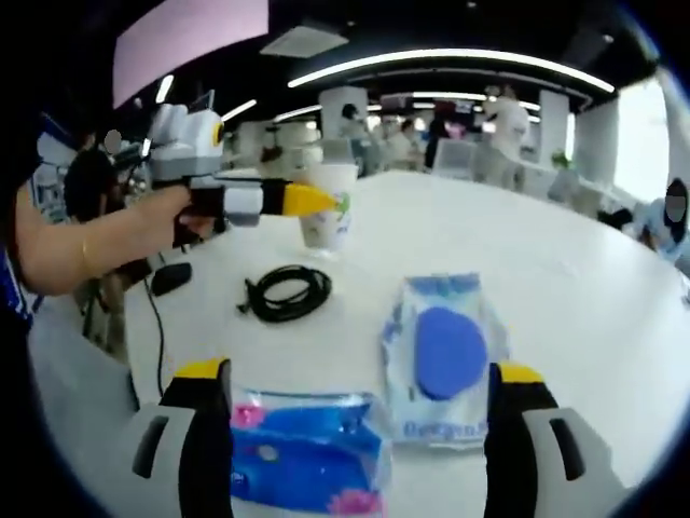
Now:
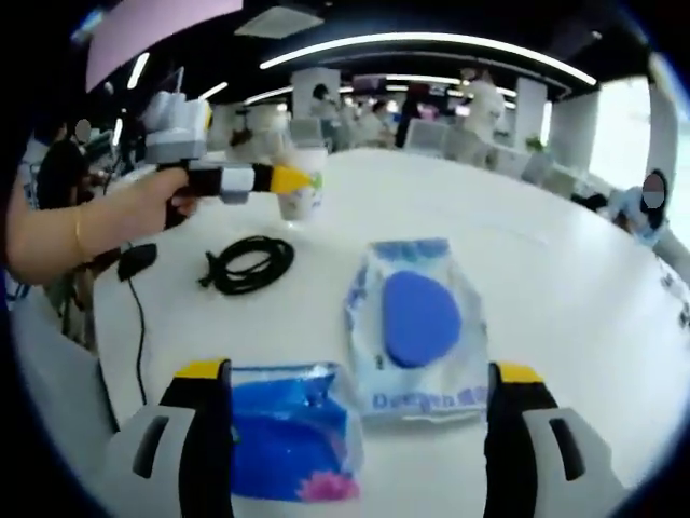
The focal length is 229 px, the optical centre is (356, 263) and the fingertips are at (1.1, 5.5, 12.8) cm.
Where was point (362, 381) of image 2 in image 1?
[395, 411]
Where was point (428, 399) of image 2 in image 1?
[452, 429]
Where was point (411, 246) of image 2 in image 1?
[444, 282]
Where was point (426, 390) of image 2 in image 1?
[451, 420]
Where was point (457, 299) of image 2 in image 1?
[485, 334]
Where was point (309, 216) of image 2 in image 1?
[338, 243]
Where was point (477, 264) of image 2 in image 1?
[505, 297]
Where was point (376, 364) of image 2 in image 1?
[408, 395]
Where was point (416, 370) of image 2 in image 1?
[444, 402]
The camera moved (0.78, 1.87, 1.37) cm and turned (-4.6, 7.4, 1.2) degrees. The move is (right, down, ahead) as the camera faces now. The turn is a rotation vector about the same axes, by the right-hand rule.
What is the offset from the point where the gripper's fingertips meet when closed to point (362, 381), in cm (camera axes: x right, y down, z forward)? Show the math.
Match in image 1: (395, 411)
Lens distortion: too large to triangulate
Estimated depth: about 15.1 cm
Right of the camera: about 0.5 cm
Down from the camera: about 8.6 cm
Offset = (right, down, depth) - fingertips = (0.5, 8.6, 15.1) - (1.1, 5.5, 12.8) = (-0.6, 3.1, 2.3) cm
Between the fingers? no
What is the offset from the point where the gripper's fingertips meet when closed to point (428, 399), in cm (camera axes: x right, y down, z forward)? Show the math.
Match in image 1: (452, 429)
Lens distortion: too large to triangulate
Estimated depth: about 12.7 cm
Right of the camera: about 4.8 cm
Down from the camera: about 9.1 cm
Offset = (right, down, depth) - fingertips = (4.8, 9.1, 12.7) - (1.1, 5.5, 12.8) = (3.7, 3.6, -0.1) cm
Between the fingers? no
